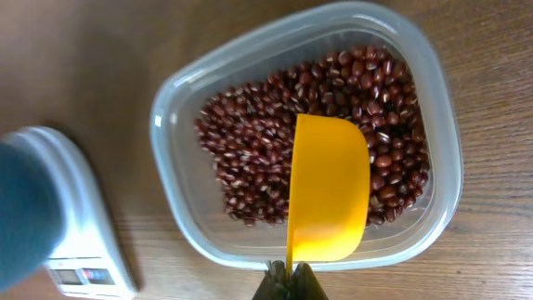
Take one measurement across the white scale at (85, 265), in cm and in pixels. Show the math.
True size ~ 22.0 cm
Opposite edges: (34, 127), (98, 298)
Apparent size = sqrt((98 - 34)**2 + (298 - 127)**2) = 183 px
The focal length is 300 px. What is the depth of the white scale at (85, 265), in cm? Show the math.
Depth = focal length * true size / apparent size = 300 * 22.0 / 183 = 36.1 cm
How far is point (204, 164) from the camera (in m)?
0.201
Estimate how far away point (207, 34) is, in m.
0.239
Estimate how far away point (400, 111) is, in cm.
14.9
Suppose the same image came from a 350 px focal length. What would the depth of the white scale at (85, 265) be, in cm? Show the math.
Depth = focal length * true size / apparent size = 350 * 22.0 / 183 = 42.1 cm
